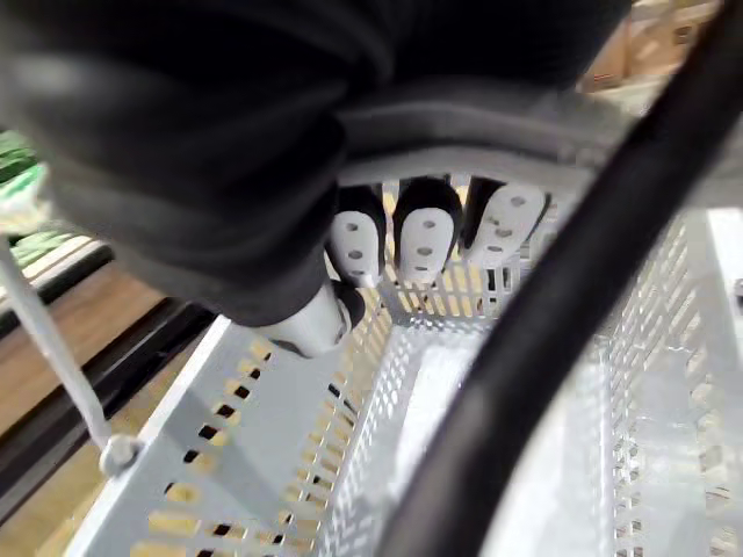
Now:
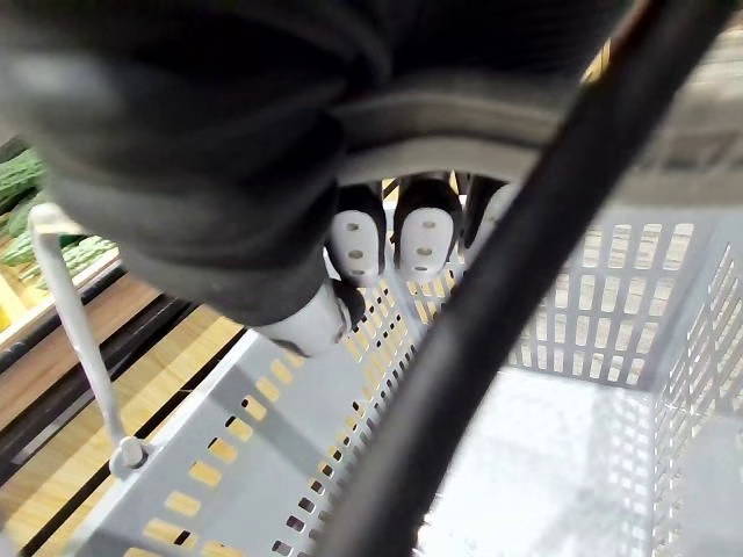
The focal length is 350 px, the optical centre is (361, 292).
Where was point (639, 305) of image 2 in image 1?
out of view
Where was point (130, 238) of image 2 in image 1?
on the gripper
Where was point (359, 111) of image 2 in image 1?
on the gripper
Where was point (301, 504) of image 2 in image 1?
out of view
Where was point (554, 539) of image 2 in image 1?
out of view
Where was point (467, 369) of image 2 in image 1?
on the gripper
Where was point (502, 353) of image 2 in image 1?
on the gripper
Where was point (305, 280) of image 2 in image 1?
on the gripper
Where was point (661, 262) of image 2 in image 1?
out of view
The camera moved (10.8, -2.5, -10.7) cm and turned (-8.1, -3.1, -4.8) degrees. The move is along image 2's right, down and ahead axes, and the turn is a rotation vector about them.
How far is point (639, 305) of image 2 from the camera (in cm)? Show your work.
Same point in image 1: out of view, so can't triangulate
Depth ≈ 25.0 cm
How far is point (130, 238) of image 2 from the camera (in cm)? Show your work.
Same point in image 1: it moves with the camera, so can't triangulate
Depth ≈ 6.1 cm
